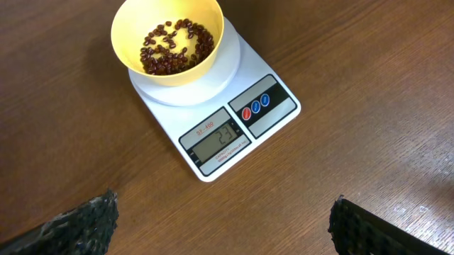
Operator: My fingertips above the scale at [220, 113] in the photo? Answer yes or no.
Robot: No
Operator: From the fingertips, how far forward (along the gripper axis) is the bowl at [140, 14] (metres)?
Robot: 0.227
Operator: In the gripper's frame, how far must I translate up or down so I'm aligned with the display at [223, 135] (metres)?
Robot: down 0.057
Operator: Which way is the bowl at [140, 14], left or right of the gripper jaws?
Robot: left
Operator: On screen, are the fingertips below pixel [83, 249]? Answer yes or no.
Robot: No
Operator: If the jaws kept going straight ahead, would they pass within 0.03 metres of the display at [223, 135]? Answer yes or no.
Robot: No
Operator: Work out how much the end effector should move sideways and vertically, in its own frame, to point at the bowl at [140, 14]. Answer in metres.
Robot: left 0.101 / up 0.074
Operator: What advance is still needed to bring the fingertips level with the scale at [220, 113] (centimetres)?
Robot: 18.6
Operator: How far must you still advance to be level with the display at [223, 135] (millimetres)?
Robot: 171
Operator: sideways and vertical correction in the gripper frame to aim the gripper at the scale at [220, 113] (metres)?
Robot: left 0.008 / down 0.034
